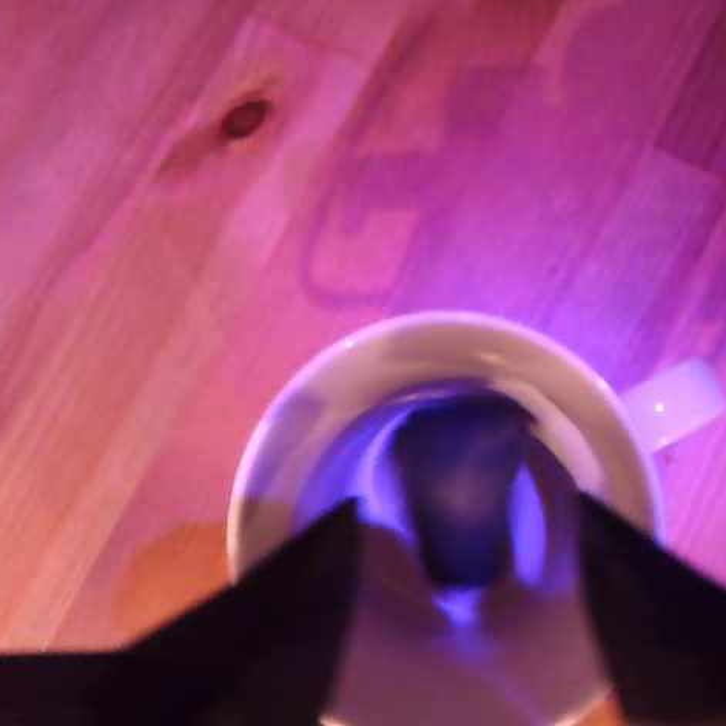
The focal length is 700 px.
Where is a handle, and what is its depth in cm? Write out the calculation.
Location: (669, 406)
Opposite edges: (659, 374), (688, 432)
Apparent size = sqrt((688 - 659)**2 + (432 - 374)**2) = 65 px
Physical size ~ 1.3 cm
Distance from the camera = focal length * physical size / apparent size = 700 * 1.3 / 65 = 14.0 cm
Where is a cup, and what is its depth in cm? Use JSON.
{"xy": [358, 393], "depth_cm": 15.0}
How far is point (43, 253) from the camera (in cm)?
22.0
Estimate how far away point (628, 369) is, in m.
0.208
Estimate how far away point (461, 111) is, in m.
0.223
